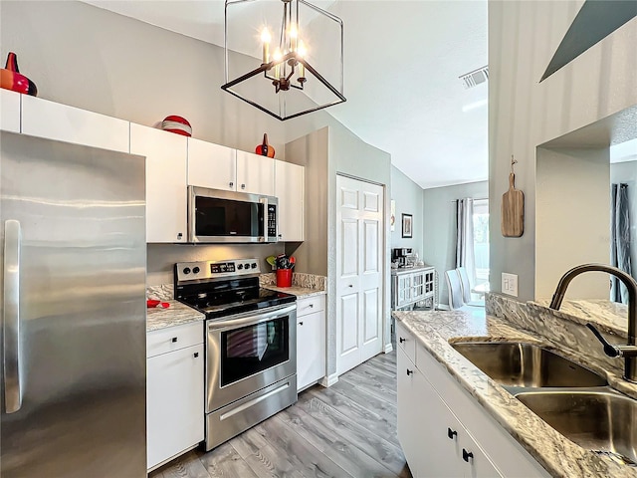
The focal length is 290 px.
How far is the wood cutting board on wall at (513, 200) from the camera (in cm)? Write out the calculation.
Edge pixels: (512, 171), (512, 237)
True size ≈ 37.6 cm
Apparent size = 237 − 171 = 66 px
Distance from the camera = focal length × true size ÷ apparent size = 290 × 37.6 ÷ 66 = 165.2 cm
